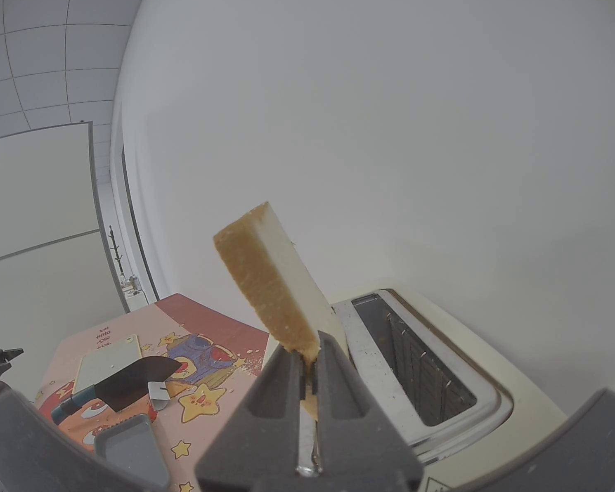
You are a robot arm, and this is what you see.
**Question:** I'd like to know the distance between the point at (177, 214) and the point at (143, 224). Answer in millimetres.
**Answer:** 874mm

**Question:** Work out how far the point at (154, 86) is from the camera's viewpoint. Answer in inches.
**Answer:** 23.7in

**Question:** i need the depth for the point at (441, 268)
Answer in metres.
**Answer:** 0.200m

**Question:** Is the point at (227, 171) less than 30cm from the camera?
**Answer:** no

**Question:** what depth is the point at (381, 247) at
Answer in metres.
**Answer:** 0.239m

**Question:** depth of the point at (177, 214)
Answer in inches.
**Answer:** 26.0in

